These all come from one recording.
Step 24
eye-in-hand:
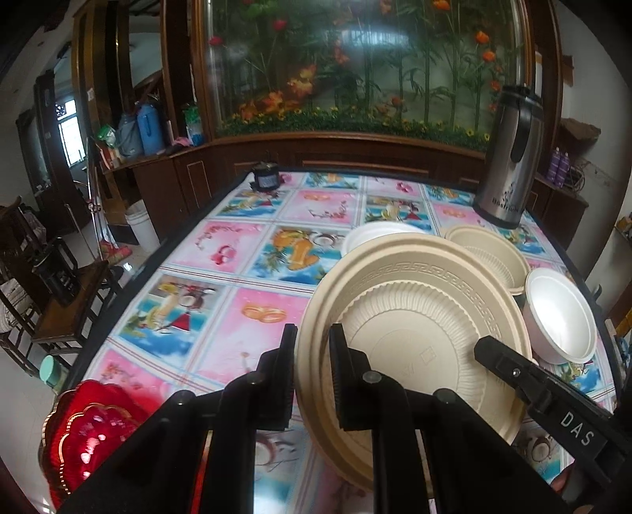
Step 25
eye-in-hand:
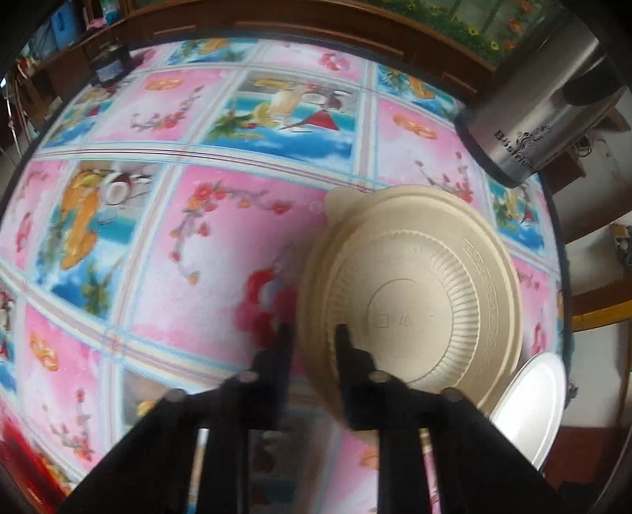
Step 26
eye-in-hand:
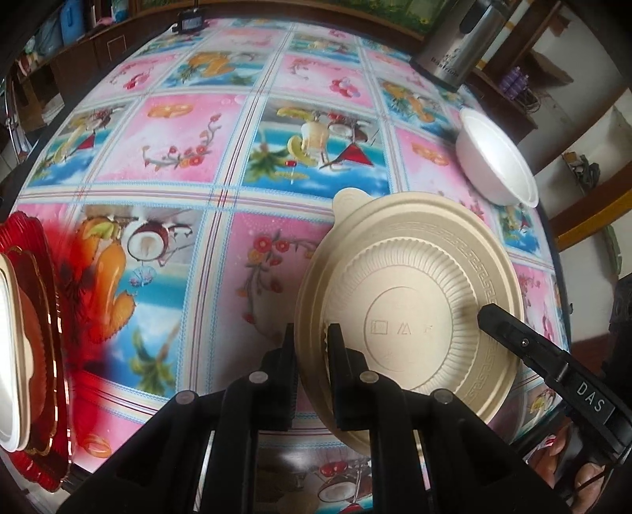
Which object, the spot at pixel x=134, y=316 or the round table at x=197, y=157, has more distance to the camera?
the round table at x=197, y=157

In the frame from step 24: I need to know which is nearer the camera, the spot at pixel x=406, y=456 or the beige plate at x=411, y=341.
the spot at pixel x=406, y=456

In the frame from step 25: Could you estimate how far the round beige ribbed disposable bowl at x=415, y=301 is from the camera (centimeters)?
about 14.7 centimetres

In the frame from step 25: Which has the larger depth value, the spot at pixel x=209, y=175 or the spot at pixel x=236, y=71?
the spot at pixel x=236, y=71

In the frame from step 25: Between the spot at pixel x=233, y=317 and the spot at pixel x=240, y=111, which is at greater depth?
the spot at pixel x=240, y=111

